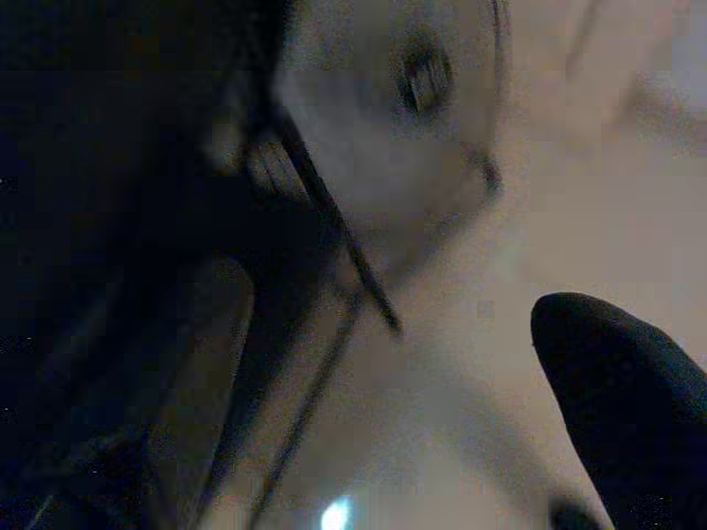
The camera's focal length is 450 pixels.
Question: So how far is the point at x=536, y=472 from the point at x=557, y=180? I need it in centimetres.
Answer: 49.2

Question: the depth at the point at x=322, y=144? I need it in centimetres.
Answer: 47.0

Question: the depth at the point at x=554, y=373? I need it in centimetres.
Answer: 9.4

Question: Estimate depth: the point at x=345, y=23. I need it in centimetres.
Answer: 43.3

Question: Determine whether the point at x=662, y=130 or the point at x=536, y=472 is closer to the camera.
Answer: point at x=536, y=472

